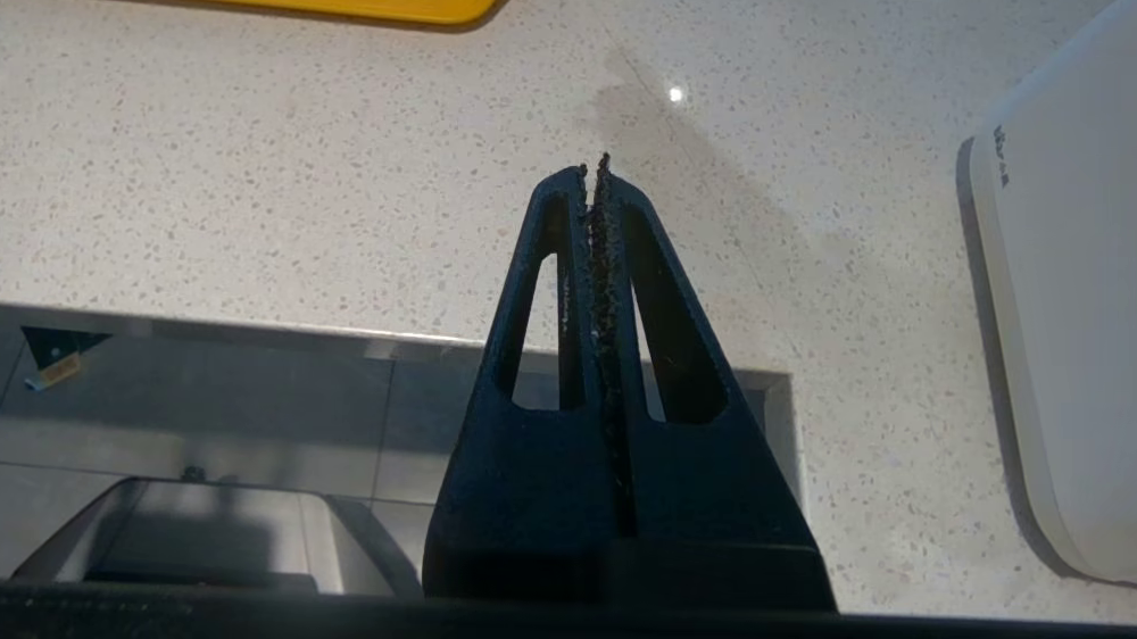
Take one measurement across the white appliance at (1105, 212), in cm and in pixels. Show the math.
True size: about 23.4 cm
Edge pixels: (1105, 10), (1105, 578)
Apparent size = 578 - 10 = 568 px
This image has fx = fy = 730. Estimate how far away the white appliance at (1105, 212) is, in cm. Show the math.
Depth = focal length * true size / apparent size = 730 * 23.4 / 568 = 30.1 cm
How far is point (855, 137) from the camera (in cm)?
40.8
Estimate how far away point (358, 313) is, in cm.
35.3
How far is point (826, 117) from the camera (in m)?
0.412
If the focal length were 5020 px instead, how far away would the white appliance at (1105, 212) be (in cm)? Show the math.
Depth = focal length * true size / apparent size = 5020 * 23.4 / 568 = 206.8 cm
